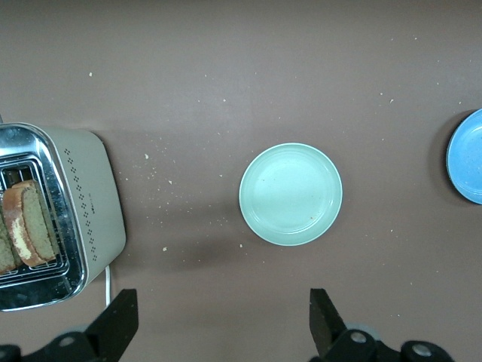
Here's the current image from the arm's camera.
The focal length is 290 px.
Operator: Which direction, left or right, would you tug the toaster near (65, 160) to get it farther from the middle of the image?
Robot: left
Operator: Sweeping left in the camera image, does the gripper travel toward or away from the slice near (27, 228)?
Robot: toward
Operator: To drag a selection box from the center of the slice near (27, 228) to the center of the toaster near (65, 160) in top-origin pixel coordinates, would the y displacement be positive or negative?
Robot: negative
